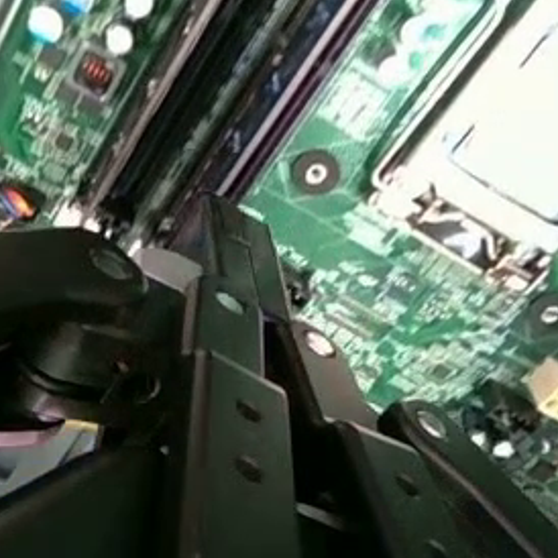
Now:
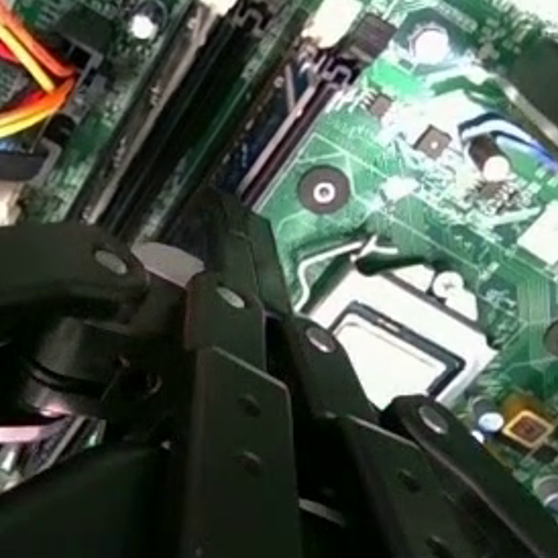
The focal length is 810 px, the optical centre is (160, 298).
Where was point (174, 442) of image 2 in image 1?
on the gripper
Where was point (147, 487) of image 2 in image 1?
on the gripper
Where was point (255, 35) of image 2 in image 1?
out of view
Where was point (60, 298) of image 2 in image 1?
on the gripper
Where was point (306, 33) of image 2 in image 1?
out of view
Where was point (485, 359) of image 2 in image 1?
out of view
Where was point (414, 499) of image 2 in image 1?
on the gripper
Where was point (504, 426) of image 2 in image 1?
out of view
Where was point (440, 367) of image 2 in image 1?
out of view
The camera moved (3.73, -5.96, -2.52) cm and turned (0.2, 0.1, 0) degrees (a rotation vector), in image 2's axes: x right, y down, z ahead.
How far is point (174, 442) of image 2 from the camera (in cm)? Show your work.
Same point in image 1: it moves with the camera, so can't triangulate
Depth by eye ≈ 8.9 cm
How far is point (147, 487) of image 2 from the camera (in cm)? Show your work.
Same point in image 1: it moves with the camera, so can't triangulate
Depth by eye ≈ 8.6 cm
